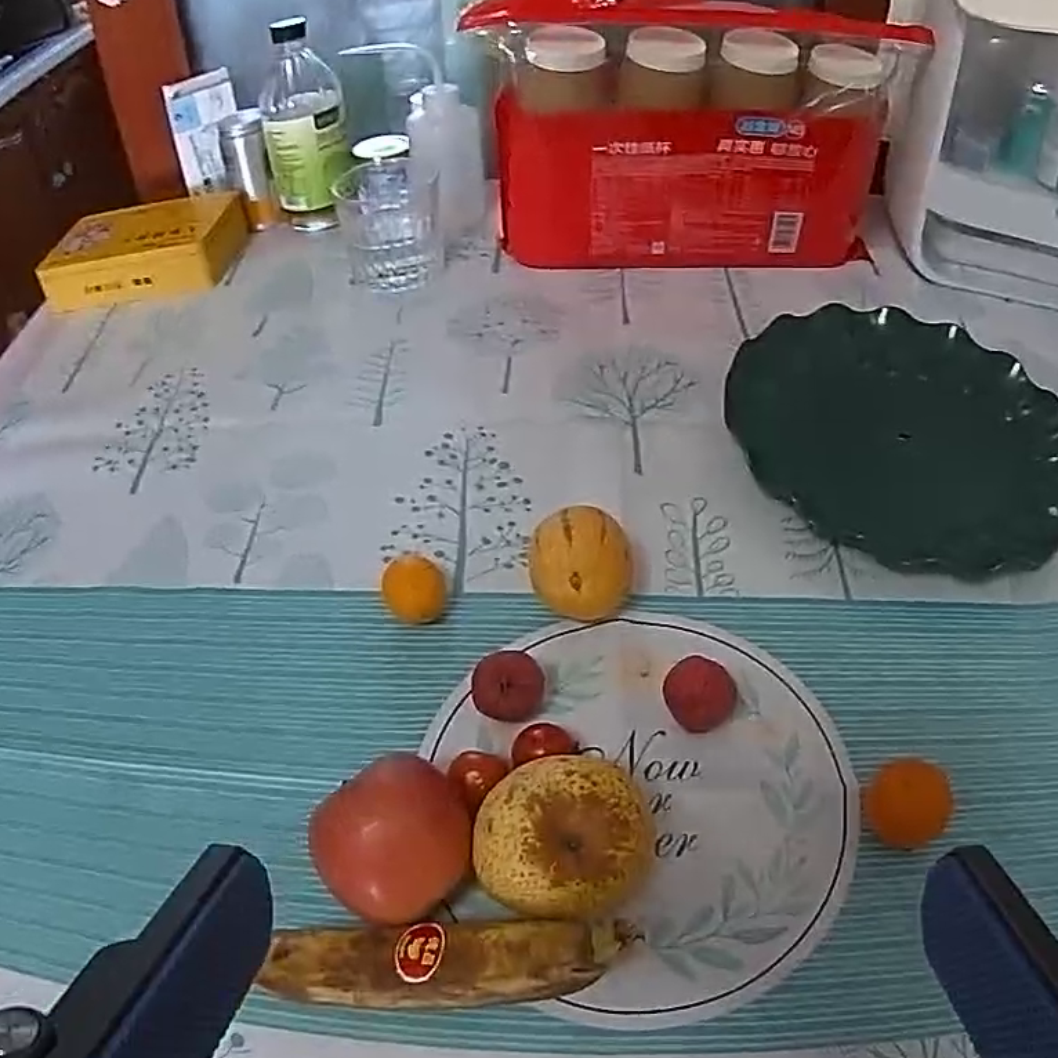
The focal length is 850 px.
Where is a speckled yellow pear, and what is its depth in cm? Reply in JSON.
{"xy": [566, 830], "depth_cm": 30.6}
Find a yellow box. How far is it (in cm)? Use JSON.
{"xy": [145, 250], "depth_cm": 58.7}
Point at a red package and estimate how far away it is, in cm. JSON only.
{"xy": [651, 138], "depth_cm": 51.3}
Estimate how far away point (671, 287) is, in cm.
60.3
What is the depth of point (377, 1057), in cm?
30.2
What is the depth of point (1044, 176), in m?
0.52
